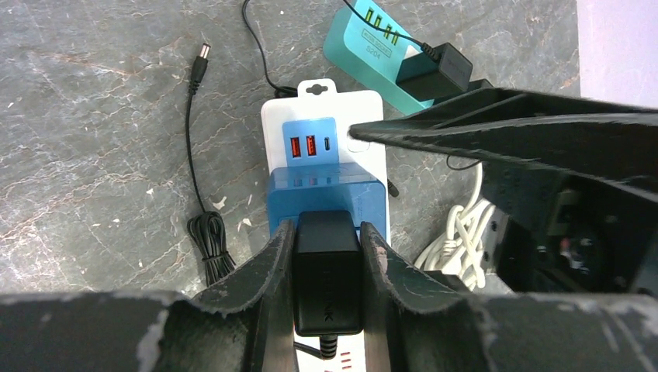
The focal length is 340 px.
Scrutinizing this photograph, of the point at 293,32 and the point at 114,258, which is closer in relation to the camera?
the point at 114,258

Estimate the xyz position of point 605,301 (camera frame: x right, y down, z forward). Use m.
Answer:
(0.027, 0.012, 0.034)

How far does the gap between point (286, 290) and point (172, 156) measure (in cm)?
17.1

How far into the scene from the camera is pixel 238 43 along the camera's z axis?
243mm

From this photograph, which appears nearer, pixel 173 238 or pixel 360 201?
pixel 360 201

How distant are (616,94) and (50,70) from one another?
0.715 meters

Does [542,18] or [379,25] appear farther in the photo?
[542,18]

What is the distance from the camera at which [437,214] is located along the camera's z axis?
14.69 inches

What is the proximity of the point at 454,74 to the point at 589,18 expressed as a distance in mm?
465

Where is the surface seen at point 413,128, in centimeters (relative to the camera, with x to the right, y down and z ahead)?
(3.5, -2.7, 15.1)

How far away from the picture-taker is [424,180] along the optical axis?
14.13 inches

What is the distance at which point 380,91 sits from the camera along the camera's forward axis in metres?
0.306

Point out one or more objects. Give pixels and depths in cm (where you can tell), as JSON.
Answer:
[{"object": "black barrel-plug cord", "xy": [203, 54]}, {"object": "black plug", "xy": [326, 267], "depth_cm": 11.3}, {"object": "teal adapter", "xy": [373, 46], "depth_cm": 27.1}, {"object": "blue cube socket", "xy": [326, 194], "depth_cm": 16.0}]

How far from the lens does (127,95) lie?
209mm

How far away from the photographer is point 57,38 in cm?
18.9

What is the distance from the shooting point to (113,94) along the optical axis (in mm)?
205

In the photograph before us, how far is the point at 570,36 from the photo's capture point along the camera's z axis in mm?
516

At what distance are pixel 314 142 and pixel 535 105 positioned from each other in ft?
0.391
